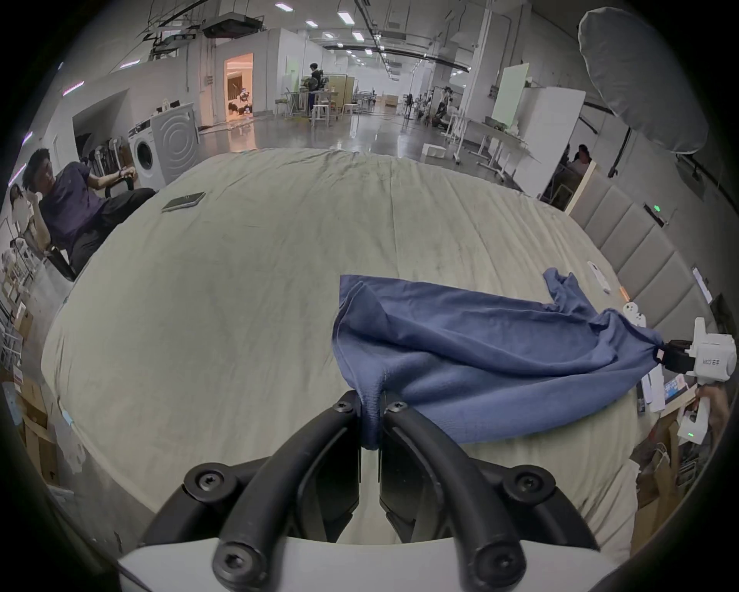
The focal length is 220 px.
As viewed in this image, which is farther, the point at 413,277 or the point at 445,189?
the point at 445,189

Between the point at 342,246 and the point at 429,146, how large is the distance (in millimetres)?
3076

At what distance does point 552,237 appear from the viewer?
1.942ft

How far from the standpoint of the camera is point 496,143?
3.113 m

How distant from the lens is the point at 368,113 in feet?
15.832

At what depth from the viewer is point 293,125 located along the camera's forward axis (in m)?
3.486

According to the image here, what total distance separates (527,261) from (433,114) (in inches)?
269.06

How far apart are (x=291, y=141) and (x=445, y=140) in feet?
10.941

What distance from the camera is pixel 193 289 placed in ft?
0.933

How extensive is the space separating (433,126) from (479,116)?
166.7 centimetres

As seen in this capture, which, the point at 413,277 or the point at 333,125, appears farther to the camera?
the point at 333,125

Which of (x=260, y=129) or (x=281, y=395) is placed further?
(x=260, y=129)

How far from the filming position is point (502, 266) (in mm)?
421

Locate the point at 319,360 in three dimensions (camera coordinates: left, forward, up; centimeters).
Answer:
(6.0, 25.1, -7.7)

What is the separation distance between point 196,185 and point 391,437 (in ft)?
2.834

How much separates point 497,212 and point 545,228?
24.5 cm

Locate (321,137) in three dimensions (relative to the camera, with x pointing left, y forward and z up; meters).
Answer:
(0.779, 2.870, 2.560)

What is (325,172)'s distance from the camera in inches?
23.93

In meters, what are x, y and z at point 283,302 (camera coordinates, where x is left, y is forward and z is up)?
(0.123, 0.295, -0.008)

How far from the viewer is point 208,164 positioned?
26.02 inches

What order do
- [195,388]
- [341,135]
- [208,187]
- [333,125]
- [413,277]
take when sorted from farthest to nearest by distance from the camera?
[333,125] → [341,135] → [208,187] → [413,277] → [195,388]

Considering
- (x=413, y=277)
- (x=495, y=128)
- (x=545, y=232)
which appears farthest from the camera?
(x=495, y=128)

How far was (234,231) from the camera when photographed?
1.258ft
